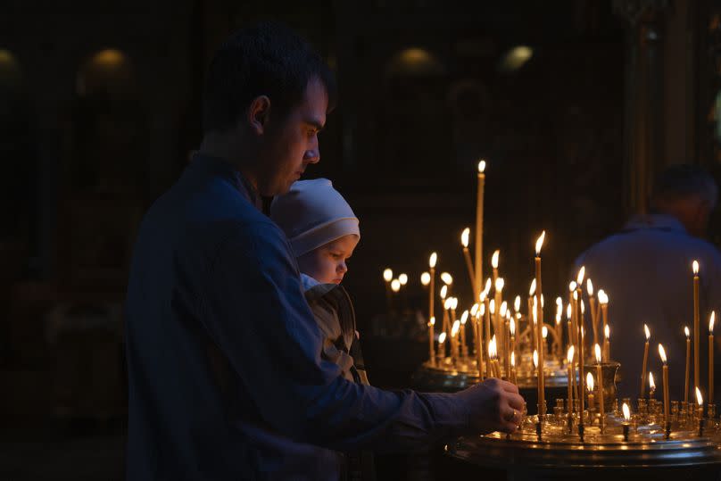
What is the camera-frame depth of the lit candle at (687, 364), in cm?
443.2
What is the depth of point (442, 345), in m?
6.443
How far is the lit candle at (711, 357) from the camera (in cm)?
441.4
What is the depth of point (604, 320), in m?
4.749
